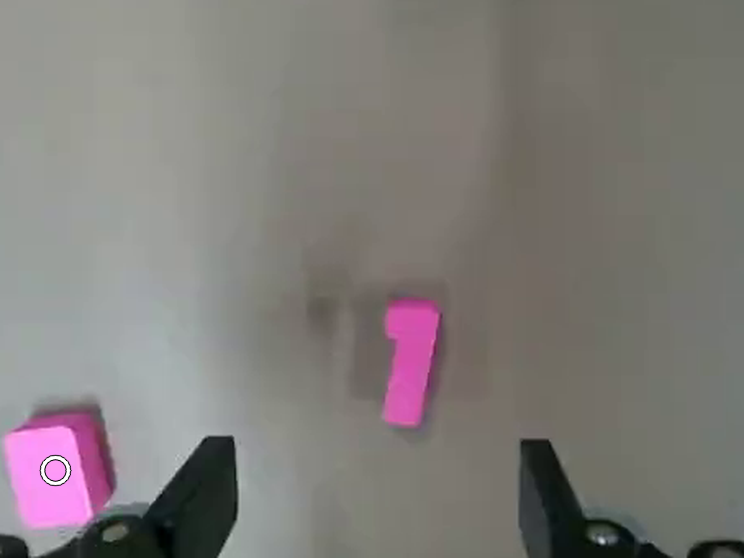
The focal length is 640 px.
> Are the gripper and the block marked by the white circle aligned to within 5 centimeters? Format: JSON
{"answer": false}
